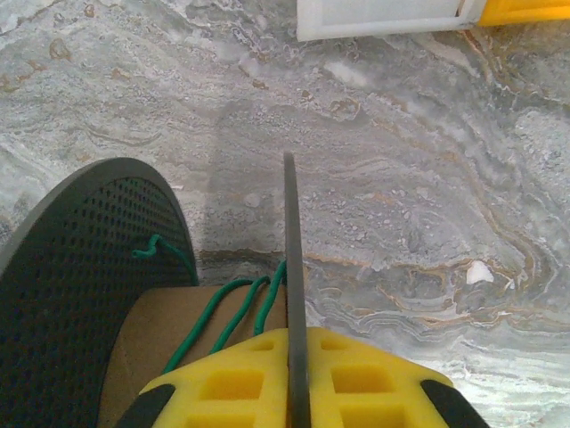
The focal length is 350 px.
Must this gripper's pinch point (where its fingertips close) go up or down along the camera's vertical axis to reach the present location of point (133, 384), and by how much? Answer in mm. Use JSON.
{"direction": "down", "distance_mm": 30}

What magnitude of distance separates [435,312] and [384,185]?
10.4 cm

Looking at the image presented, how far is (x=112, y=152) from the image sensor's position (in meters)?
0.24

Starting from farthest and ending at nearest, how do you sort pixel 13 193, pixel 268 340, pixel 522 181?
pixel 522 181
pixel 13 193
pixel 268 340

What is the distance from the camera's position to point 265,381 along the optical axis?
6.5 centimetres

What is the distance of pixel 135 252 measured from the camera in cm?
15.3

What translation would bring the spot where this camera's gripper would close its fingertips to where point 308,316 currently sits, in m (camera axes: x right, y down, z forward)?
(0.013, 0.039, 0.162)

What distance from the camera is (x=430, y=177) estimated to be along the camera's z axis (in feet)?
0.85

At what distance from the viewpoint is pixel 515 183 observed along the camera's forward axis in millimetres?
265

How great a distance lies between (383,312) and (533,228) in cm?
13.4

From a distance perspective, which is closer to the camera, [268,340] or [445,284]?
[268,340]

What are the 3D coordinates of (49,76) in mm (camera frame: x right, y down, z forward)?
(-165, -95, 238)

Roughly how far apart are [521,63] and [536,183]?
0.09 meters

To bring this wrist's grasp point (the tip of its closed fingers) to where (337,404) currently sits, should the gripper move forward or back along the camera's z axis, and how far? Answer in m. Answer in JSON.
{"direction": "back", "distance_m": 0.035}

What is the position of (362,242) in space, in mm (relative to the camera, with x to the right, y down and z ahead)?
(53, 20, 257)

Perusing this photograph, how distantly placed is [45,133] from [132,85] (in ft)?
0.22

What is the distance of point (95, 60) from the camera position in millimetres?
240

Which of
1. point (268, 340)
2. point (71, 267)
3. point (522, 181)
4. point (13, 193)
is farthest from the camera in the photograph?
point (522, 181)

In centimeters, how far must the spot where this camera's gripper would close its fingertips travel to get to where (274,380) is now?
2.9

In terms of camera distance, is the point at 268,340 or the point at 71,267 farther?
the point at 71,267

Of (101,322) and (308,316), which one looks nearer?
(101,322)

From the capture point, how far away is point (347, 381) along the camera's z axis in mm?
72

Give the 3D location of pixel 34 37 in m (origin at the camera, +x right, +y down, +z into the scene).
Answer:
(-0.175, -0.121, 0.237)

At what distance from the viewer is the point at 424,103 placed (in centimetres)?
25.9

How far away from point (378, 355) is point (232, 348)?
3.2cm

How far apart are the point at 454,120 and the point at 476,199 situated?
0.06 metres

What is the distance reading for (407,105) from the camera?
0.26 metres
